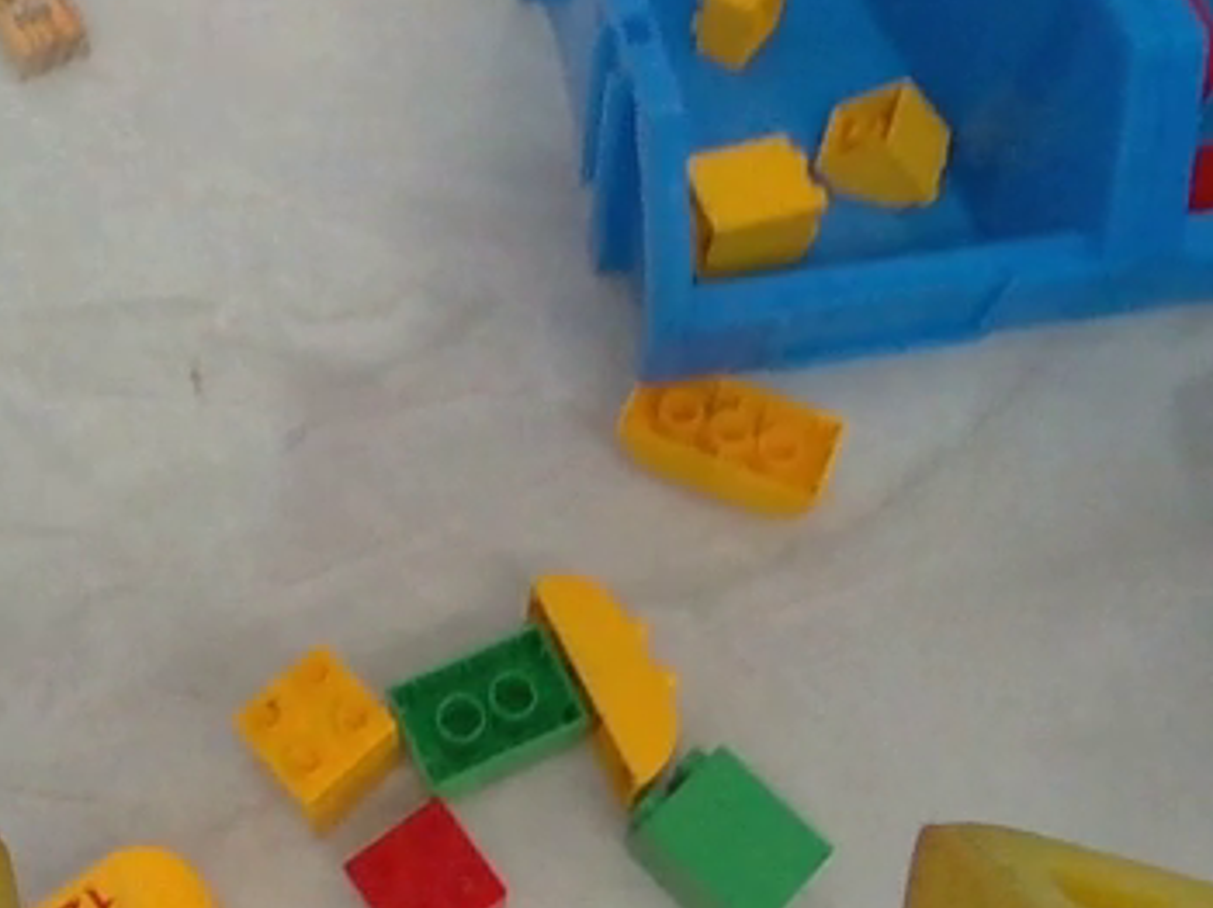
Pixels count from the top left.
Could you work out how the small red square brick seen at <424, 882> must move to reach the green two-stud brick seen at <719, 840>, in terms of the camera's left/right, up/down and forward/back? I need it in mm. Right 75 millimeters; up 13 millimeters; back 7 millimeters.
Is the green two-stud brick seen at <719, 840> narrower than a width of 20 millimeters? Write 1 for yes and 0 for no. 0
